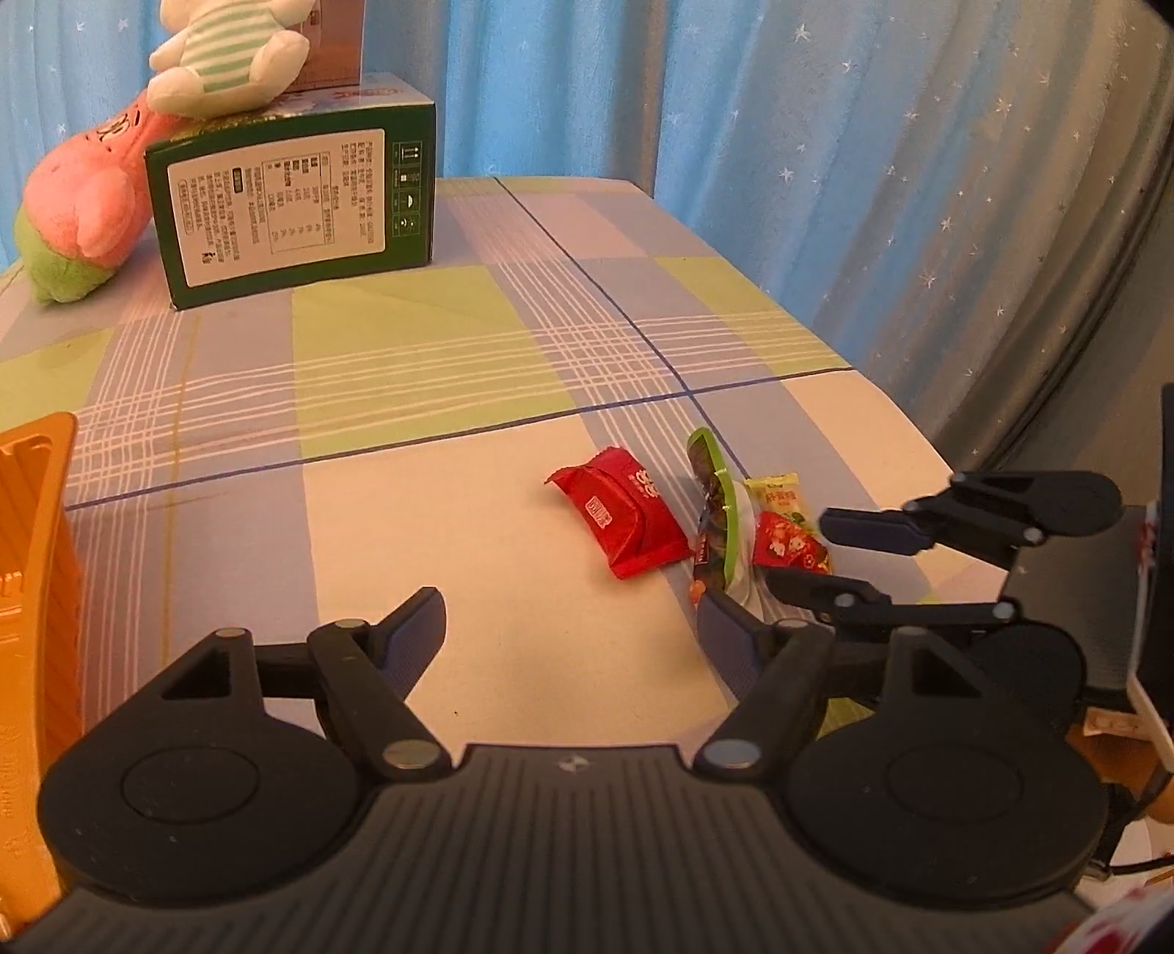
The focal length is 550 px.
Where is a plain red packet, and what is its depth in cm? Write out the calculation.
Position in the image: (624, 514)
Edge pixels: (585, 462), (662, 567)
Apparent size = sqrt((662 - 585)^2 + (567 - 462)^2) = 130 px
Physical size: about 5.7 cm
Depth = focal length * physical size / apparent size = 550 * 5.7 / 130 = 24.1 cm
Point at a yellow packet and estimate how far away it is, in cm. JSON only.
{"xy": [773, 494], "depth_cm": 26.6}
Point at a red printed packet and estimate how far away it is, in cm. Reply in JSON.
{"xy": [789, 547], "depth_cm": 23.4}
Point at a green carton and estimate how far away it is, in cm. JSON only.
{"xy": [293, 213], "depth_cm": 30.8}
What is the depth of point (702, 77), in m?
0.57
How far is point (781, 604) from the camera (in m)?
0.21
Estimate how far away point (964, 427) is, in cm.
104.4
